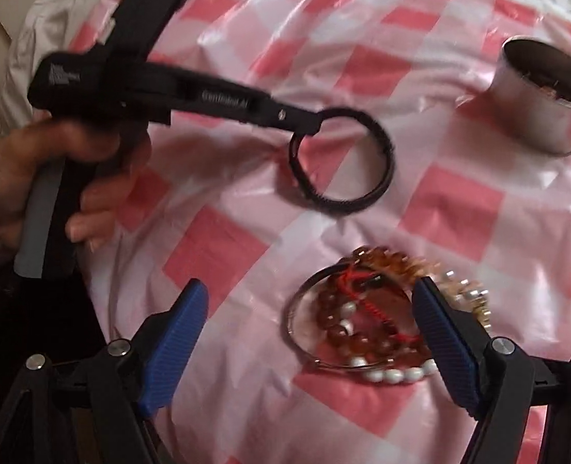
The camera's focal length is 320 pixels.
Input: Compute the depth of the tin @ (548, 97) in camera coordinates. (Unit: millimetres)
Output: roughly 143mm
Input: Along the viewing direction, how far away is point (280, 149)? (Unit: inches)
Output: roughly 9.4in
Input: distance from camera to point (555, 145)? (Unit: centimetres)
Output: roughly 16.7cm
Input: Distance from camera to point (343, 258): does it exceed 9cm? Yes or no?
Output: yes
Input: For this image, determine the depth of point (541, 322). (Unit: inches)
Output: roughly 4.8in
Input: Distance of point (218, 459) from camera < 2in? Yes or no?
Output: no
